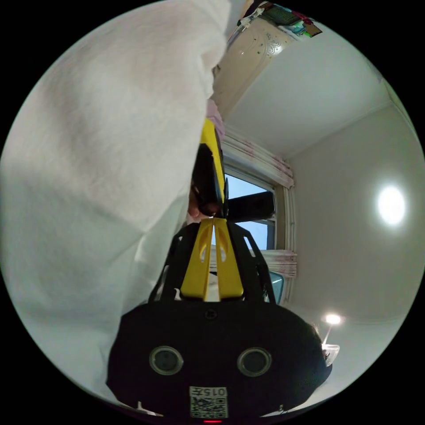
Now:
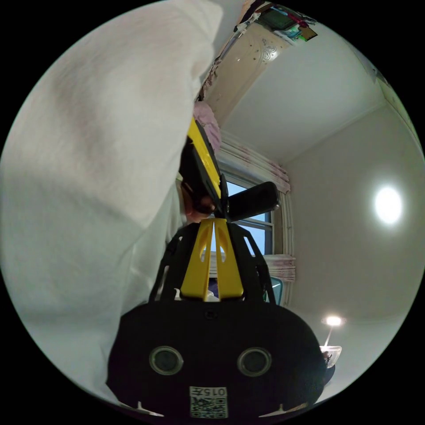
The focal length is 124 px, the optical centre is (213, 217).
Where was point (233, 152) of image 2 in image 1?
[236, 146]
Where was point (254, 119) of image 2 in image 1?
[258, 113]
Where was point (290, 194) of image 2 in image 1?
[294, 189]
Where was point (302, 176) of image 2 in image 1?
[306, 172]
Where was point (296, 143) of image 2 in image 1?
[301, 138]
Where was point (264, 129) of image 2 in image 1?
[268, 123]
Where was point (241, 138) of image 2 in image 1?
[244, 132]
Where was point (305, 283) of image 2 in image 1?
[306, 279]
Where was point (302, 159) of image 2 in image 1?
[306, 155]
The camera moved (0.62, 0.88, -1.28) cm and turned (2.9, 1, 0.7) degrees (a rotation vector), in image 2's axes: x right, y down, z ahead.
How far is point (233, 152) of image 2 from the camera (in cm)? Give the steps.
Same point in image 1: (236, 146)
Lens distortion: too large to triangulate
Depth by eye ≈ 264.9 cm
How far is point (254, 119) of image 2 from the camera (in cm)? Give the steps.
Same point in image 1: (258, 113)
Lens distortion: too large to triangulate
Depth by eye ≈ 237.8 cm
